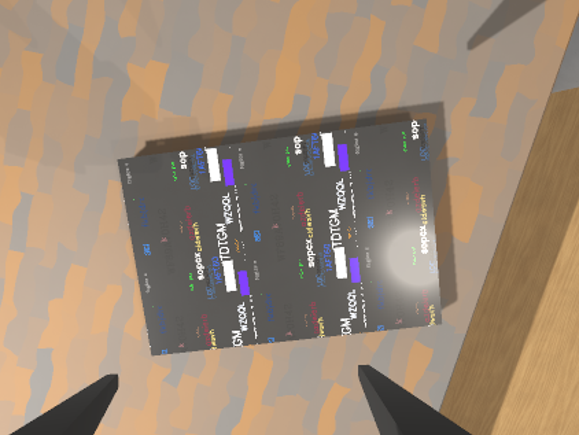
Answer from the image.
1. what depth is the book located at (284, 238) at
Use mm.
360 millimeters
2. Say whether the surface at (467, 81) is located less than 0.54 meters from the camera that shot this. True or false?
True
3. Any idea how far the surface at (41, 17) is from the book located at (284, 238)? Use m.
0.248 meters
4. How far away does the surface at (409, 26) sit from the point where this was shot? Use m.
0.363 meters
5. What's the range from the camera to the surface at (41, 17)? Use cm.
35.8 centimeters
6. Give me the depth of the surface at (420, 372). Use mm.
399 millimeters
